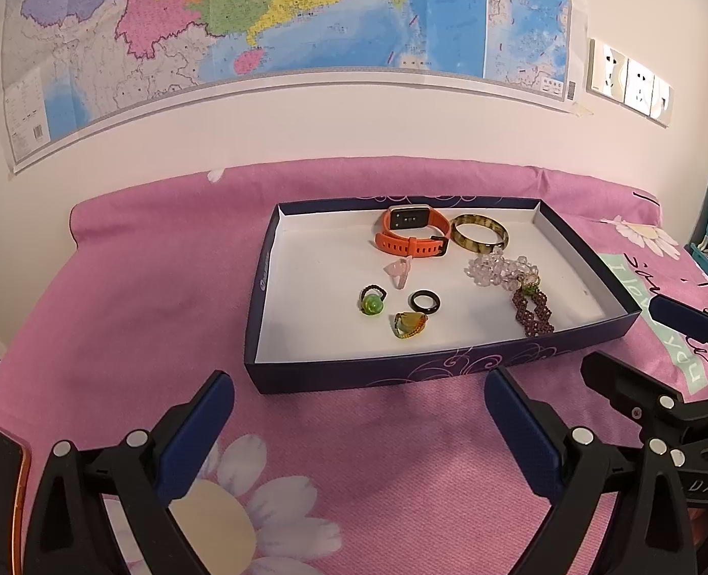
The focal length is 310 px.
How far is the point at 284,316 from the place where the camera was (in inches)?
8.68

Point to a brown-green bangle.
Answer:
[478,233]

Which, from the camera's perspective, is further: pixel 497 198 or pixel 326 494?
pixel 497 198

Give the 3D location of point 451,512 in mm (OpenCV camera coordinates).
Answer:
(48, 113, 121)

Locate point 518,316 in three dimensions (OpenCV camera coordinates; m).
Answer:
(0.127, 0.023, 0.217)

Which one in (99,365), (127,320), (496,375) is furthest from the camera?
(127,320)

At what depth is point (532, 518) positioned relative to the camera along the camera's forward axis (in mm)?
110

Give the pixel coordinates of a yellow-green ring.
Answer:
(411,324)

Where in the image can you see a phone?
[0, 510]

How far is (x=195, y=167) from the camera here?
349 millimetres

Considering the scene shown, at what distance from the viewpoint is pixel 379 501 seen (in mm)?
128

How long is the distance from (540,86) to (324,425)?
45.4cm

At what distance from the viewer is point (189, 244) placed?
11.92 inches

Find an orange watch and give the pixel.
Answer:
(408, 235)

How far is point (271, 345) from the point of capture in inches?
7.92

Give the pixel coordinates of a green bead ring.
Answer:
[371,302]

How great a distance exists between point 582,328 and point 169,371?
28.5 cm

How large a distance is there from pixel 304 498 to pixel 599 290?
29.1cm

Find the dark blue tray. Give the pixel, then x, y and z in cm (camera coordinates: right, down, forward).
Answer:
(436, 366), at (4.7, 4.5, 17.0)

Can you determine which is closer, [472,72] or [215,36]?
[215,36]

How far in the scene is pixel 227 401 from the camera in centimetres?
9.7

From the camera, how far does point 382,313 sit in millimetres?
223

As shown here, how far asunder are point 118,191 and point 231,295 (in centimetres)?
29.9
